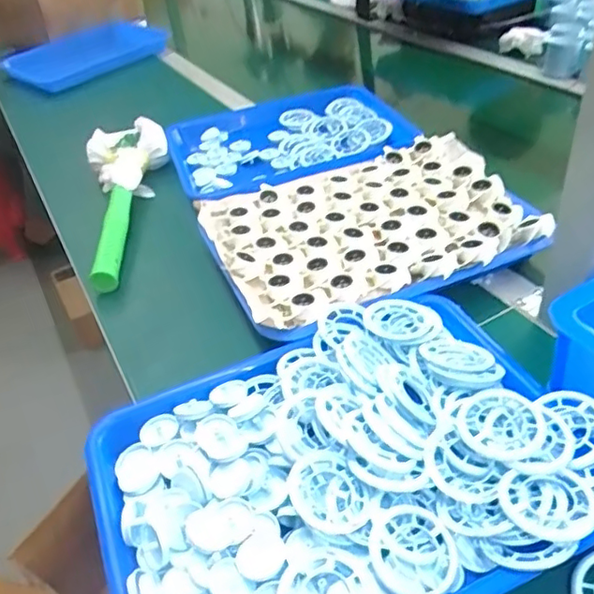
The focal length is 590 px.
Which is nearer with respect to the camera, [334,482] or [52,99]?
[334,482]

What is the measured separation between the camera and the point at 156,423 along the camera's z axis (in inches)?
18.78

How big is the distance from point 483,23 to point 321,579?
111.5cm

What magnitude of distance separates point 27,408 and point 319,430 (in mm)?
1365

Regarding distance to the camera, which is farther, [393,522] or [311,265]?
[311,265]

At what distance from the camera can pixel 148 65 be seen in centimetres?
134.4

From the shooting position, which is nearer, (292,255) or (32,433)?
(292,255)

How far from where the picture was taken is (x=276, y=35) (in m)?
2.035

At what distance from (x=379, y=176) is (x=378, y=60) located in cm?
83.7

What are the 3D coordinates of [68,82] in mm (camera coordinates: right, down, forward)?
(-495, -465, 1275)

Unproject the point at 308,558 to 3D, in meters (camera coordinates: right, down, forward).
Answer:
(0.007, 0.164, 0.369)

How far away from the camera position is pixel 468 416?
41.3 centimetres

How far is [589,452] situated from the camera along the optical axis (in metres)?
0.387

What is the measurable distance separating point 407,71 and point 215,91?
474mm

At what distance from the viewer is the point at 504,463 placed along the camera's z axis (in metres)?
0.385

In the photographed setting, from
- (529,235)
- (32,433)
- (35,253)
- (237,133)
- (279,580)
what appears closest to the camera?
(279,580)

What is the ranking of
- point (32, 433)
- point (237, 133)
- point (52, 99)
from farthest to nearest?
point (32, 433)
point (52, 99)
point (237, 133)

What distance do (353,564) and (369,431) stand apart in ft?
0.288

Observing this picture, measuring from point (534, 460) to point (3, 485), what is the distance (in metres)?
1.600

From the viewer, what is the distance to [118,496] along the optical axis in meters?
0.431

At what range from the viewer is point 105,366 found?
1560 millimetres

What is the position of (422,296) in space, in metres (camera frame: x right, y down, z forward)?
(0.116, 0.000, 0.546)

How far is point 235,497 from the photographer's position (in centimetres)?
41.0
